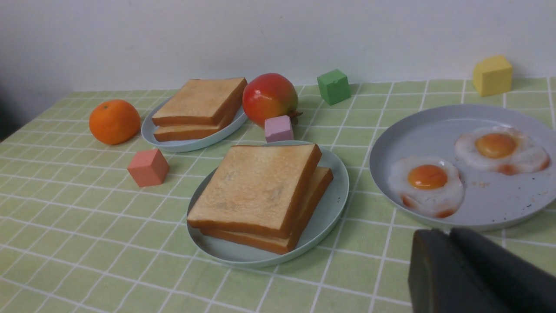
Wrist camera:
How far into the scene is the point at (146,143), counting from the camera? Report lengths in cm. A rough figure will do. Its depth is about 65 centimetres.
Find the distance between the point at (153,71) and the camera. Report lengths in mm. Roughly 791 millimetres from the viewpoint.
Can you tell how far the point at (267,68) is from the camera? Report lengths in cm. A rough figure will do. Maybe 68 centimetres.
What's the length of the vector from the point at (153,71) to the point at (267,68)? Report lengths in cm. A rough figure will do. Roughly 26 centimetres.
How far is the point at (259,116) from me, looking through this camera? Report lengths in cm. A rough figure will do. I'd estimate 54 centimetres.
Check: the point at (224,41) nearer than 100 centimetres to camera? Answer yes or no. yes
